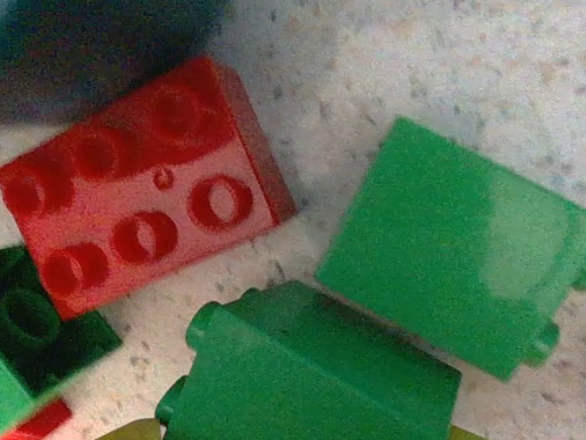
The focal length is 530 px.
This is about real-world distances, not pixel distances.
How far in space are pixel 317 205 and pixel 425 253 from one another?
1.04 inches

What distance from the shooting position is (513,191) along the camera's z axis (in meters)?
0.085

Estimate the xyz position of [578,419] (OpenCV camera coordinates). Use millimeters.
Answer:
(56, 39, 102)

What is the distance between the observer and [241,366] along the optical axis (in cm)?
7.8

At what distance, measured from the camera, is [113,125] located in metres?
0.092

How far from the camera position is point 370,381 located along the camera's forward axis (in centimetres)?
7.8

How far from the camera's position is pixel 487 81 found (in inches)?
3.91

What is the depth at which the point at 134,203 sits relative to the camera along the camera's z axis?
0.094 metres

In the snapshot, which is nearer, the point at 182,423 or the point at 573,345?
the point at 182,423

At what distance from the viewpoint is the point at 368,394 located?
73 millimetres

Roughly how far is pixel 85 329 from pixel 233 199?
0.164 feet

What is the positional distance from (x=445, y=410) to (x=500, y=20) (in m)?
0.069

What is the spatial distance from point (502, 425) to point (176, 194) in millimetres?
79

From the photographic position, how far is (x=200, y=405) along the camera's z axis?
0.079 meters

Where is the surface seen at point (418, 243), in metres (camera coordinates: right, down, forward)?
(0.021, 0.004, 0.089)

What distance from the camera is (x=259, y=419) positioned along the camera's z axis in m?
0.077

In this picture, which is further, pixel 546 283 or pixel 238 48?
pixel 238 48

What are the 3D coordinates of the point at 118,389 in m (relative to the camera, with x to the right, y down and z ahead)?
(-0.041, 0.040, 0.121)

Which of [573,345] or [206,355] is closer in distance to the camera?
[206,355]

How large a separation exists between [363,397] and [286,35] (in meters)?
0.069

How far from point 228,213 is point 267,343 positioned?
25mm
